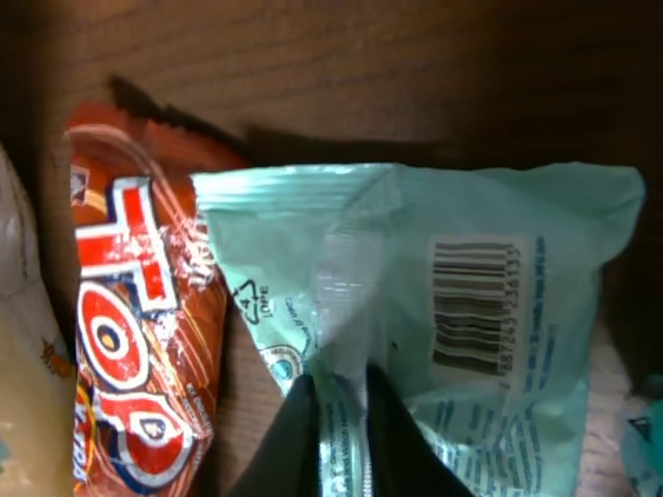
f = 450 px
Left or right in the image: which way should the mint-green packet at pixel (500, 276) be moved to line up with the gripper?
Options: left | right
left

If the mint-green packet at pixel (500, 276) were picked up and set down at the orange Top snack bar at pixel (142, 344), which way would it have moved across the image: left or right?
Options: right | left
left

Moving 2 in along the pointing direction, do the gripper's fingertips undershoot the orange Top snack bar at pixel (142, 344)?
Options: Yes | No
No

